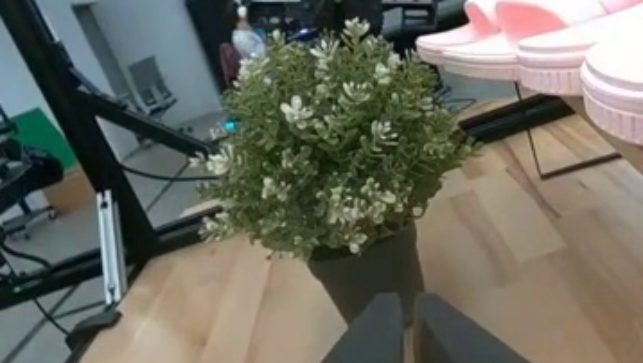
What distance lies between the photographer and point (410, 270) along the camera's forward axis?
41.0 centimetres

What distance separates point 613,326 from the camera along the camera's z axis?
1.122ft

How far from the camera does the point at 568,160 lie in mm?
593

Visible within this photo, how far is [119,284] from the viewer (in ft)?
2.39

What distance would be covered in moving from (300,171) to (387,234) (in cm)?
7.1

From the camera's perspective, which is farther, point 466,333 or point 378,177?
point 378,177

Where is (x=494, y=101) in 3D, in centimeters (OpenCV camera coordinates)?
(25.5, -11.6, 84.8)

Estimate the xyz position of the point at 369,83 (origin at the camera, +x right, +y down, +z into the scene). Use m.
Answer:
(0.029, -0.057, 0.347)

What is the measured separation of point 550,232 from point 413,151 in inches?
7.72

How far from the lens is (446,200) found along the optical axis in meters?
0.62

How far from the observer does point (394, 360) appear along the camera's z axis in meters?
0.08

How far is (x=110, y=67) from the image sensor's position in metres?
5.41

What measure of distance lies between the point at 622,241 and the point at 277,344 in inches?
11.01

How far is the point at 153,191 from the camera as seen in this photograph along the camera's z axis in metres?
0.85

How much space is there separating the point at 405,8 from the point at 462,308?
30.1 cm

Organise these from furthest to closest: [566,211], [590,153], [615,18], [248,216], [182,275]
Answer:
[182,275] → [590,153] → [566,211] → [248,216] → [615,18]

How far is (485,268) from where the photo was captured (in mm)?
461

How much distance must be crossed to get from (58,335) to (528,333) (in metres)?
0.55

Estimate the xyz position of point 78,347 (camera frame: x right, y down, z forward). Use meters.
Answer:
(-0.256, 0.176, 0.625)

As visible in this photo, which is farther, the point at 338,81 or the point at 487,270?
the point at 487,270

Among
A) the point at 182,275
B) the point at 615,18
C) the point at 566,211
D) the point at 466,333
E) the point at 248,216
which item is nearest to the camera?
the point at 466,333

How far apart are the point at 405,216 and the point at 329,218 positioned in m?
0.05
